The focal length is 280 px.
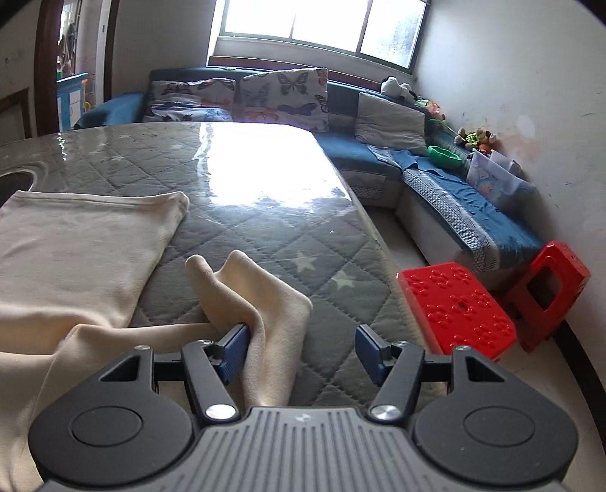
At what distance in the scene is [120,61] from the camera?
4.416ft

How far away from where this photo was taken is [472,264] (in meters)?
1.107

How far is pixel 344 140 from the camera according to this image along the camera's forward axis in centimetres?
177.4

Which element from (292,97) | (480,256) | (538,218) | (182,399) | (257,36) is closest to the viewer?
(182,399)

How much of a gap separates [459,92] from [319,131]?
4.592 ft

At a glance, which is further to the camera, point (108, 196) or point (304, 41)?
point (304, 41)

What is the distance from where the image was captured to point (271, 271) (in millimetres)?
226

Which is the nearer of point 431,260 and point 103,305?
point 103,305

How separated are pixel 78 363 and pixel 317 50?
289.6 cm

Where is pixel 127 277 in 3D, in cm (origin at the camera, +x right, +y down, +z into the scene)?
(-13.4, 1.1, 18.2)

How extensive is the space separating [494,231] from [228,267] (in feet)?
4.569

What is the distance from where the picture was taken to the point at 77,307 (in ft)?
0.494

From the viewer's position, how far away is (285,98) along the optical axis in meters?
1.680

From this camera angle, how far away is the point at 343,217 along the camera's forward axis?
0.316m

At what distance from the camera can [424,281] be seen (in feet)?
1.908

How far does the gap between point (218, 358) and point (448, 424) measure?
0.077 metres

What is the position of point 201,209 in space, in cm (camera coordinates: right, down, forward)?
(-10.7, -5.5, 27.6)
